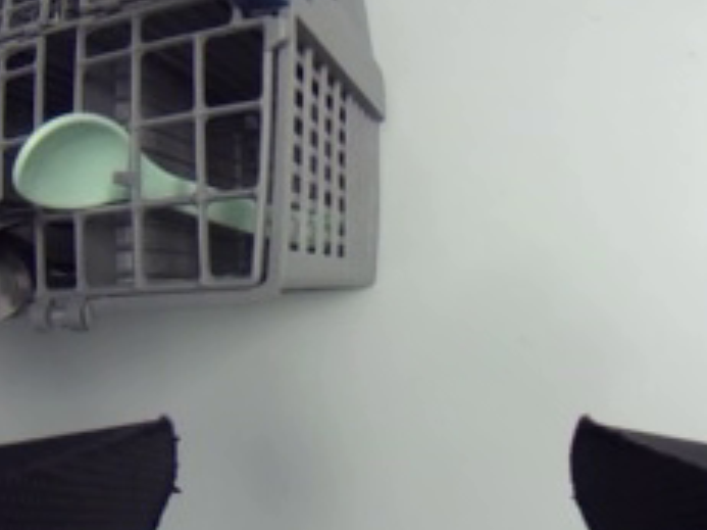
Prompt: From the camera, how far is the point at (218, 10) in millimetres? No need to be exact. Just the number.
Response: 158

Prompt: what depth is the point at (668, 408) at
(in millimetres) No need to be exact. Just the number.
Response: 236

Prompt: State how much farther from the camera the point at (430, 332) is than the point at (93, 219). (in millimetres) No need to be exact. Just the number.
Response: 99

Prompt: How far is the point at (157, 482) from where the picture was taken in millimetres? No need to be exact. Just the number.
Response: 98

